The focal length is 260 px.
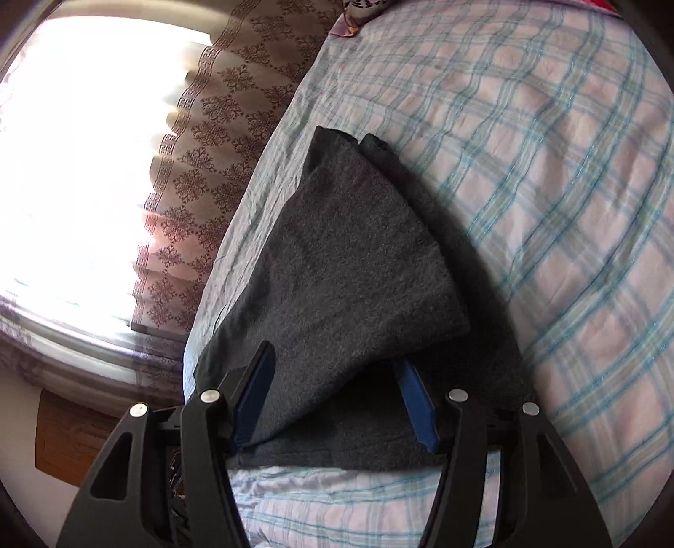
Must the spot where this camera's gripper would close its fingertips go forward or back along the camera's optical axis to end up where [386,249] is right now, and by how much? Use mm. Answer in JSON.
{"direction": "forward", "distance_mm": 28}

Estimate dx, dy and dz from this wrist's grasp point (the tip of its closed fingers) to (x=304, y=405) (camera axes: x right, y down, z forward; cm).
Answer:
(-2.2, 5.7, 4.1)

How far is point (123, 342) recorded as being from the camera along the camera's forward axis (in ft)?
3.690

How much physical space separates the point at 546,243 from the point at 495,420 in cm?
7.7

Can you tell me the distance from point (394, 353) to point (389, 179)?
12.6 centimetres

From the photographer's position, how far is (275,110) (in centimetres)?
73.4

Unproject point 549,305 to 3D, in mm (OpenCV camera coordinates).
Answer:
(92, 12, 80)

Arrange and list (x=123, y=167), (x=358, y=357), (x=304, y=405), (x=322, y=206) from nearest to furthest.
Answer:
(x=358, y=357)
(x=304, y=405)
(x=322, y=206)
(x=123, y=167)

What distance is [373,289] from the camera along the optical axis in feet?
0.499

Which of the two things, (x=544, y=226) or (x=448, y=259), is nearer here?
(x=544, y=226)

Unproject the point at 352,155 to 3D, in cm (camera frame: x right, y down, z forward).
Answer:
(1.7, -10.5, 20.4)

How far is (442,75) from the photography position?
0.480 ft

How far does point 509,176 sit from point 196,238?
1091mm

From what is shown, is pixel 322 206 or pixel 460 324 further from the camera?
pixel 322 206

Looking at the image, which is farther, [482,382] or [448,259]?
[448,259]

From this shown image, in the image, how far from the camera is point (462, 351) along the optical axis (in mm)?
111

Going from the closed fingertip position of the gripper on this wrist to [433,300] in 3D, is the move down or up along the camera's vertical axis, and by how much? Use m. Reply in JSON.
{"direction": "up", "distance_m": 0.026}

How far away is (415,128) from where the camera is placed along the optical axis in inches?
6.69

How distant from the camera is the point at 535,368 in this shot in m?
0.082

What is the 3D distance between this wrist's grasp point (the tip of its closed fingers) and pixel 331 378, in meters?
0.030

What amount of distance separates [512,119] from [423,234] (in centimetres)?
9.0

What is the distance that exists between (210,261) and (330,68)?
86.5 centimetres

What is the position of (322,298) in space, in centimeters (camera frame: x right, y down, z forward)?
(-0.8, 1.6, 19.6)

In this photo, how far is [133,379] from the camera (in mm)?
1335

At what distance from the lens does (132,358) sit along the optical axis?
3.782 feet

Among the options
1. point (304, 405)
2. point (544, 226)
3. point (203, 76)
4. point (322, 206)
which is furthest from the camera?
point (203, 76)

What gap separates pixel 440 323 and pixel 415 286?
26 millimetres
